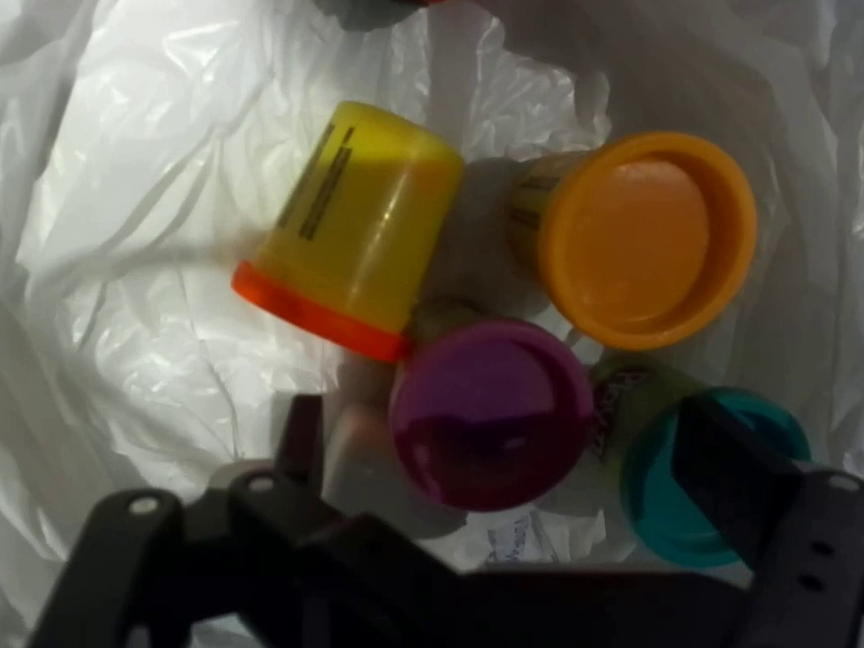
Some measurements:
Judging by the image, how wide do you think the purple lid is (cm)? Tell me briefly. 5.2 centimetres, roughly.
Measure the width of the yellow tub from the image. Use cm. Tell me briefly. Maybe 4.0 centimetres.
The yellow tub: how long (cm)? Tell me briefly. 5.8 centimetres, roughly.
